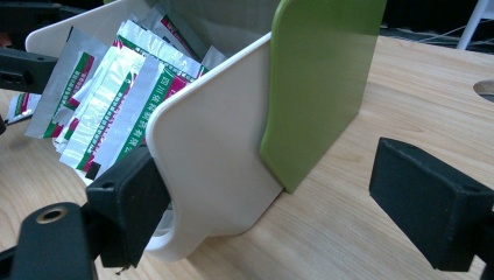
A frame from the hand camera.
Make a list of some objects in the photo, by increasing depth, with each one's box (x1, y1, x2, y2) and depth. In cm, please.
white plastic storage bin: [26, 0, 282, 261], 9.6 cm
green plastic board: [260, 0, 386, 192], 12.9 cm
white plastic sachet: [61, 47, 144, 170], 14.0 cm
white plastic sachet: [90, 56, 186, 177], 14.3 cm
white plastic sachet: [55, 47, 120, 153], 15.5 cm
white plastic sachet: [117, 21, 207, 82], 15.5 cm

